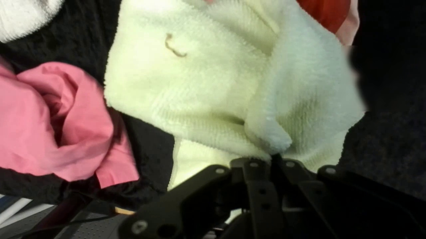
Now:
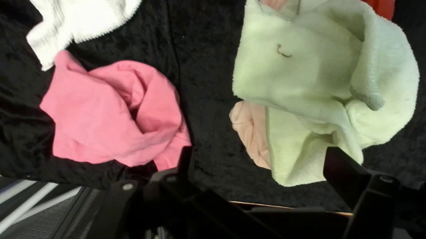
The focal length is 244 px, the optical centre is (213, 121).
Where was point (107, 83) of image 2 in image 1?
[33, 87]
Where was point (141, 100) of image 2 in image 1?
[70, 107]
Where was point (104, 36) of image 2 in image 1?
[32, 34]
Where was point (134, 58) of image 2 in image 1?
[67, 59]
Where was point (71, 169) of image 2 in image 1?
[16, 181]
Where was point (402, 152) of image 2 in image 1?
[384, 175]
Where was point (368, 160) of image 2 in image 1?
hidden
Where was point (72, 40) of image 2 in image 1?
out of view
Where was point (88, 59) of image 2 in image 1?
[18, 60]
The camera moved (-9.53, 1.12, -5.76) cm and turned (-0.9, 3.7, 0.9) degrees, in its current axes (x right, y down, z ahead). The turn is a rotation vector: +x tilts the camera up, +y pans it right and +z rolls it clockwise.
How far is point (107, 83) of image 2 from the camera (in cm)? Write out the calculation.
In image 1: (33, 87)
Lens distortion: small
Corrected for the turn = (33, 87) rotated by (0.9, -3.7, -0.9) degrees = (6, 84)
Disparity in x = 6 − 107 = -101 px
Pixels from centre = 6 − 213 = -207 px
Depth = (focal length × move right − pixels from centre × move ahead) ÷ disparity = (244 × (-9.53) − (-207) × (-5.76)) ÷ (-101) = (-2325.32 − 1192.32) ÷ (-101) = -3517.64 ÷ (-101) = 34.8 cm
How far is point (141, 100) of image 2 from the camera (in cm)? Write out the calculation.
In image 1: (70, 107)
Lens distortion: small
Corrected for the turn = (70, 107) rotated by (0.9, -3.7, -0.9) degrees = (48, 105)
Disparity in x = 48 − 141 = -93 px
Pixels from centre = 48 − 213 = -165 px
Depth = (focal length × move right − pixels from centre × move ahead) ÷ disparity = (244 × (-9.53) − (-165) × (-5.76)) ÷ (-93) = (-2325.32 − 950.4) ÷ (-93) = -3275.72 ÷ (-93) = 35.2 cm
